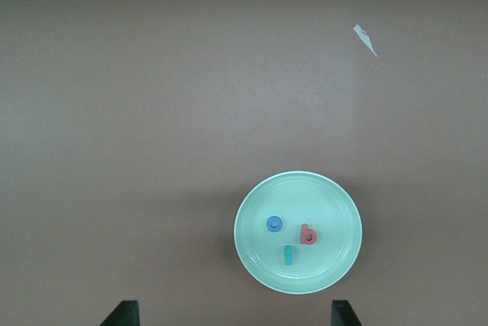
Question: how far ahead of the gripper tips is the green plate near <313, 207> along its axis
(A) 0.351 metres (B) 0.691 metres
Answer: (A)

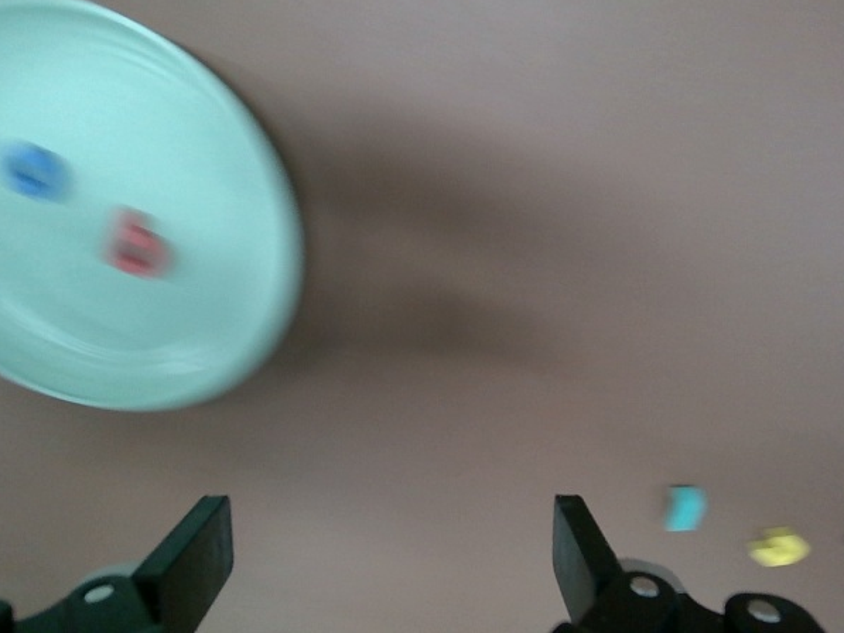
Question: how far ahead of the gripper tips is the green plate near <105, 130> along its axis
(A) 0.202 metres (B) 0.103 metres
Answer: (B)

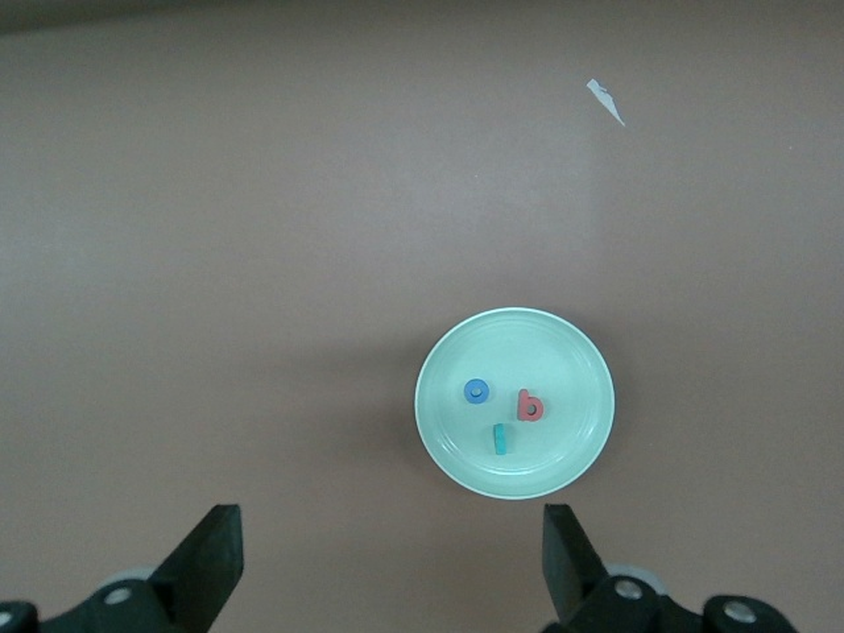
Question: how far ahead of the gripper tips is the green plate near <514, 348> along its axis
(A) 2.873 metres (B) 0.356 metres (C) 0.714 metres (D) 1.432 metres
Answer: (B)

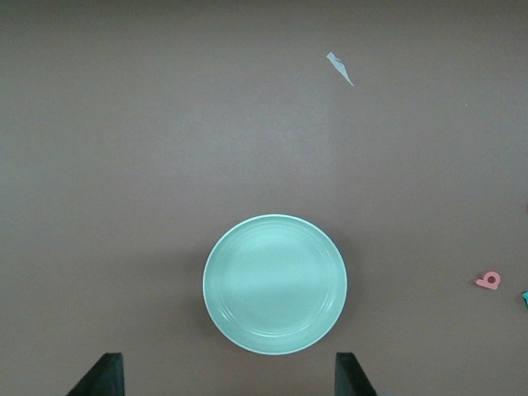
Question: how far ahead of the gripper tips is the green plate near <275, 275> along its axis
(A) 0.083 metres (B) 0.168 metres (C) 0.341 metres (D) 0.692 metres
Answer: (C)

